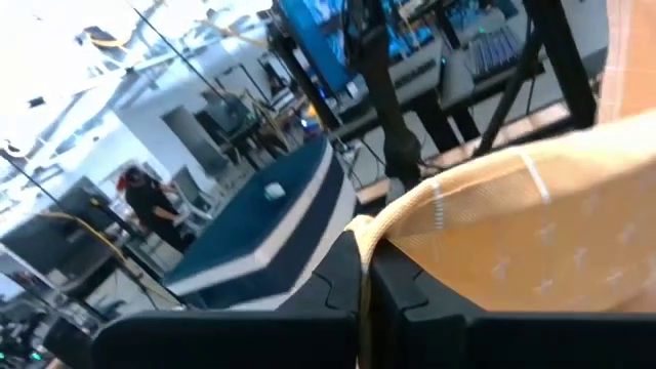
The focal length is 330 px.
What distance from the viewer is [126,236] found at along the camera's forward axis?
260.6 cm

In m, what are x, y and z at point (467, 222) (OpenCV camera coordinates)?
(0.044, 0.011, 0.106)

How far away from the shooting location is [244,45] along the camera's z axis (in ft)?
13.163

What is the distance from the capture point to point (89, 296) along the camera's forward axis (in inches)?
99.55

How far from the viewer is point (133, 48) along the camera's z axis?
12.450 ft

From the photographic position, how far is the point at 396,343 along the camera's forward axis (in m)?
0.068

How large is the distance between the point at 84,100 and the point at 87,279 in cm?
224.9

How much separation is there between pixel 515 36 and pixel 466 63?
0.407ft

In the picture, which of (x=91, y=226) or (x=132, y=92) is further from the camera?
(x=132, y=92)

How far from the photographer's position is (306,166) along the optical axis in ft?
2.617

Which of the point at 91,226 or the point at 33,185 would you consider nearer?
the point at 91,226

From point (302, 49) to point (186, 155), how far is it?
349.5 cm

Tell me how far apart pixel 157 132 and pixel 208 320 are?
454.6 cm

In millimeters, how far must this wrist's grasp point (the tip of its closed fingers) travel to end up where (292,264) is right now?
450

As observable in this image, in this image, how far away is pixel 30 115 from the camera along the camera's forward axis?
3.369 metres

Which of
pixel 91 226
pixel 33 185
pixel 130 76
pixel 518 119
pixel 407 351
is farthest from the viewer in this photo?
pixel 130 76

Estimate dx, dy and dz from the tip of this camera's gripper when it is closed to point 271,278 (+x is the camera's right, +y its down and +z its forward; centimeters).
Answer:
(-10.3, 12.1, 40.7)

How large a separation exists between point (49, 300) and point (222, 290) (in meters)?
2.888

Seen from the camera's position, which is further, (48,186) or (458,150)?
(48,186)

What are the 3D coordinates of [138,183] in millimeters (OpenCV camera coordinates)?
(-2118, -45, 3640)

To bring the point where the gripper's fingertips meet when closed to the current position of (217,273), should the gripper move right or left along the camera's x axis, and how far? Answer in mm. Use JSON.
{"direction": "left", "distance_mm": 192}

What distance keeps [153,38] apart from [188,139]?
1.215 meters

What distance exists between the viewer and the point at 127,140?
3.851 m

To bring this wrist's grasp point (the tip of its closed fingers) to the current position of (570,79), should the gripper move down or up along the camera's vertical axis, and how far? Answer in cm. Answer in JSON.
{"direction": "up", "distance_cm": 23.3}

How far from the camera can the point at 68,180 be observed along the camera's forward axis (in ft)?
11.125

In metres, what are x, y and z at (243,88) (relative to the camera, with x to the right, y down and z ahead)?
(-1.086, -1.237, 4.121)

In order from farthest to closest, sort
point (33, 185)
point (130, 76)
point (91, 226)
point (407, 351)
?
point (130, 76) > point (33, 185) > point (91, 226) > point (407, 351)
